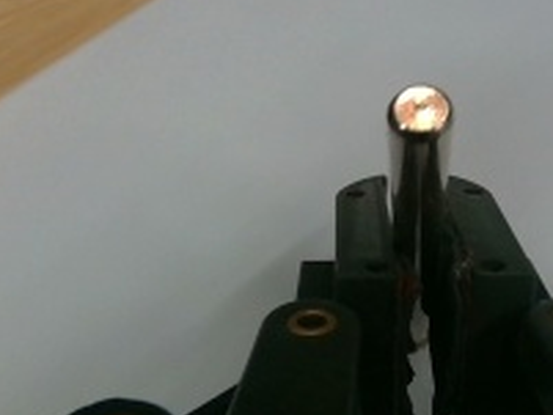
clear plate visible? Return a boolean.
false
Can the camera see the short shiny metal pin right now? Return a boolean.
true
